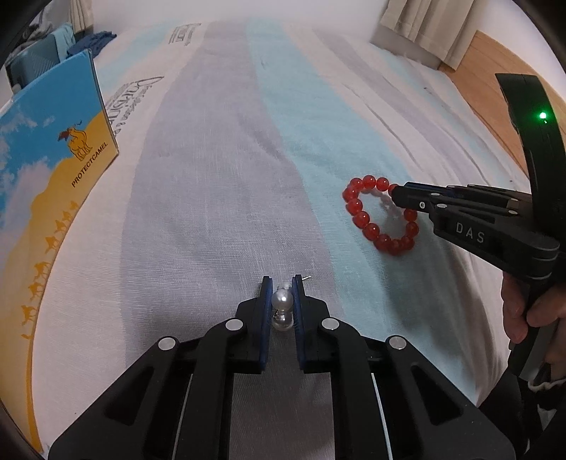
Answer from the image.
I want to know how far the surface at column 386, row 212 is from the camera. -> approximately 18.9 centimetres
Would you say the surface at column 291, row 384 is behind the surface at column 159, row 158, depth-wise, from the camera's view? -> no
How much distance separates the camera from the surface at column 243, row 174? -> approximately 17.8 centimetres
Hey, which is nearer the camera, the surface at column 442, row 263 or the surface at column 219, row 122? -> the surface at column 442, row 263
At what distance from the camera does the surface at column 342, row 183 appear? -> approximately 19.7 centimetres
what is distance between the surface at column 386, row 212 and the surface at column 219, row 122 -> approximately 20.1 centimetres
